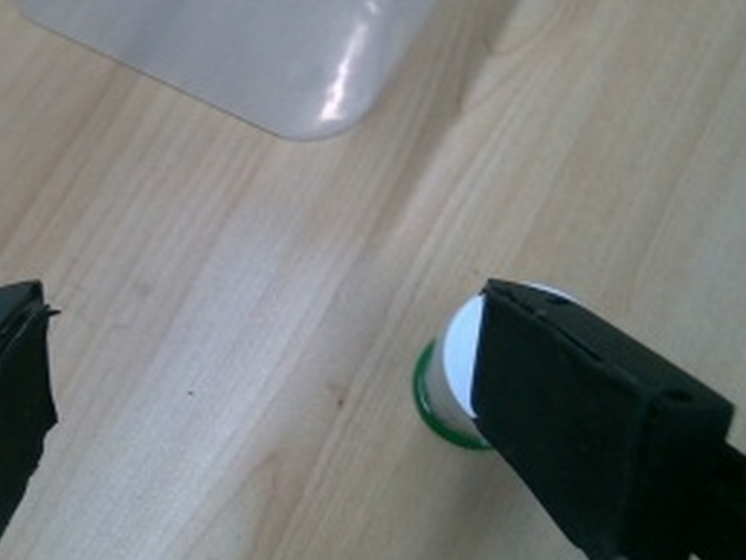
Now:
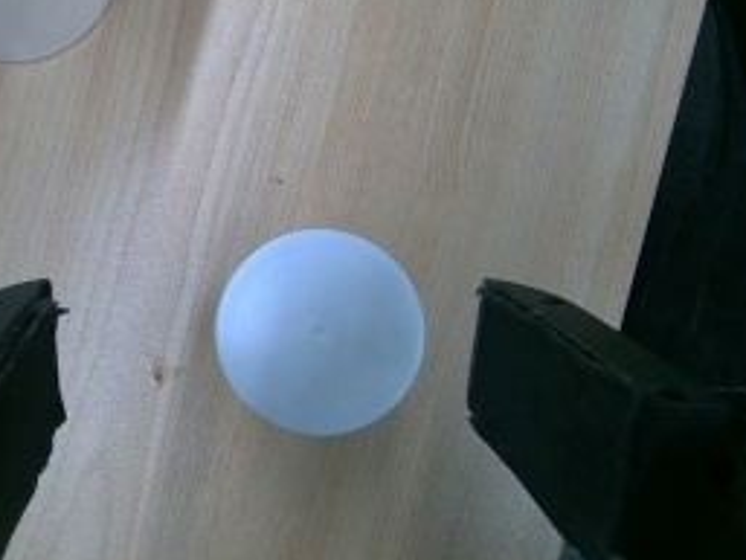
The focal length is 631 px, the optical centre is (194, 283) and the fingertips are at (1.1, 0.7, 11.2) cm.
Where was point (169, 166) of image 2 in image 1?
[388, 239]
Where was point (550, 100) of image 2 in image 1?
[721, 262]
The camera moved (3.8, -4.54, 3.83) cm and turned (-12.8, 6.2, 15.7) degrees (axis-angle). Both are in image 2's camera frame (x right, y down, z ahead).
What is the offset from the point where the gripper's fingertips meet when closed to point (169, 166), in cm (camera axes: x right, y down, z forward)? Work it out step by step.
Match in image 1: (388, 239)
Lens distortion: small
Without the rotation = (388, 239) rotated by (12.8, -6.2, -15.7) degrees = (285, 54)
Parallax in x = 285 − 169 = 116 px
Pixels from centre = 285 − 194 = 91 px
Depth = (focal length × move right − pixels from centre × move ahead) ÷ parallax = (631 × 3.8 − 91 × 3.83) ÷ 116 = (2397.8 − 348.53) ÷ 116 = 2049.27 ÷ 116 = 17.7 cm
Right of the camera = (x − centre x) × depth ÷ focal length = (169 − 194) × 17.7 ÷ 631 = -0.7 cm
Down from the camera = (y − centre y) × depth ÷ focal length = (166 − 283) × 17.7 ÷ 631 = -3.3 cm
Offset = (right, down, depth) − fingertips = (-0.7, -3.3, 17.7) − (1.1, 0.7, 11.2) = (-1.8, -4.0, 6.5) cm
Between the fingers? no
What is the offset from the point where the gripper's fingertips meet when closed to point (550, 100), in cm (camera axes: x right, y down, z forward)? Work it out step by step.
Match in image 1: (721, 262)
Lens distortion: small
Without the rotation = (721, 262) rotated by (12.8, -6.2, -15.7) degrees = (597, -5)
Parallax in y = -5 − 100 = -105 px
Pixels from centre = -5 − 283 = -288 px
Depth = (focal length × move down − pixels from centre × move ahead) ÷ parallax = (631 × (-4.54) − (-288) × 3.83) ÷ (-105) = (-2864.74 − (-1103.04)) ÷ (-105) = -1761.7 ÷ (-105) = 16.8 cm
Right of the camera = (x − centre x) × depth ÷ focal length = (550 − 194) × 16.8 ÷ 631 = 9.5 cm
Down from the camera = (y − centre y) × depth ÷ focal length = (100 − 283) × 16.8 ÷ 631 = -4.9 cm
Offset = (right, down, depth) − fingertips = (9.5, -4.9, 16.8) − (1.1, 0.7, 11.2) = (8.4, -5.6, 5.6) cm
Between the fingers? no
